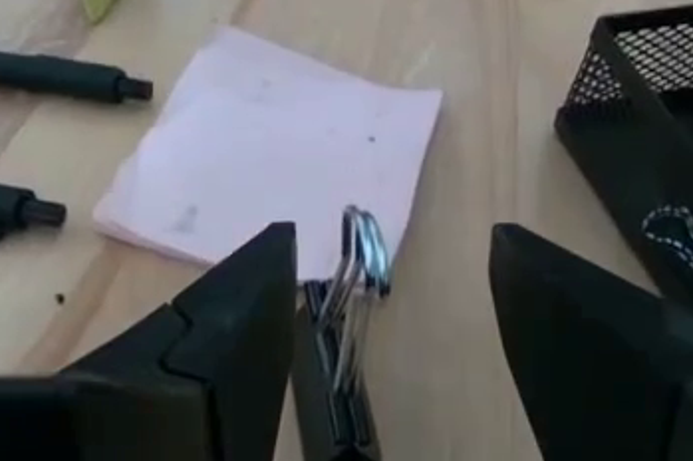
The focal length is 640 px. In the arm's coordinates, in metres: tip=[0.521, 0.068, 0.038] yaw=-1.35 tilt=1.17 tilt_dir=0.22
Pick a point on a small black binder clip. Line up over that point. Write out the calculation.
Small black binder clip: at (338, 362)
Where the gripper would land: (375, 366)
Error right in the image ≈ -0.009 m
Error up in the image ≈ -0.006 m
Image right, in the arm's axes = (cos(yaw), sin(yaw)) = (cos(-1.35), sin(-1.35)) = (0.219, -0.976)
Image up, in the arm's axes = (-sin(yaw), cos(yaw)) = (0.976, 0.219)
Move = error right × image right + error up × image up = -0.009 × (0.219, -0.976) + (-0.006) × (0.976, 0.219) = (-0.008, 0.007) m
Goal = tip + move = (0.521, 0.068) + (-0.008, 0.007) = (0.513, 0.075) m
Length of the move = √((-0.008)² + 0.007²) = 0.011 m
Lined up to begin with (within 0.02 m)? 0.011 < 0.02, so yes
